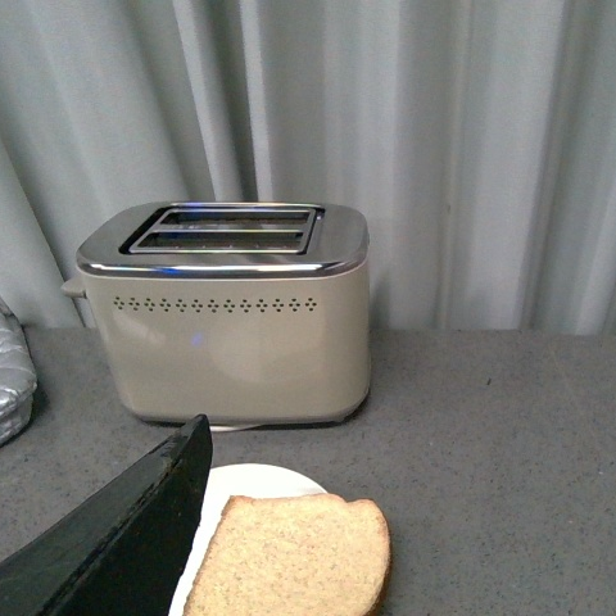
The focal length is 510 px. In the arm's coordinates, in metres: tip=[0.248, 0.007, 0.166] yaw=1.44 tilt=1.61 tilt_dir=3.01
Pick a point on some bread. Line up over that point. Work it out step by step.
Bread: pixel (294, 556)
Spot straight below the gripper: below the image
Gap right in the image ≈ -0.069 m
Gap up in the image ≈ 0.160 m
Image right, in the arm's axes = (cos(yaw), sin(yaw)) = (cos(1.44), sin(1.44)) = (0.130, 0.991)
Image up, in the arm's axes = (-sin(yaw), cos(yaw)) = (-0.991, 0.130)
Move = gap right · image right + gap up · image up = -0.069 · (0.130, 0.991) + 0.160 · (-0.991, 0.130) = (-0.168, -0.048) m
Target = tip + move = (0.248, 0.007) + (-0.168, -0.048) = (0.080, -0.041) m
Distance to move = √((-0.168)² + (-0.048)²) = 0.175 m
Lined up to begin with (within 0.02 m)? 0.175 ≥ 0.02, so no
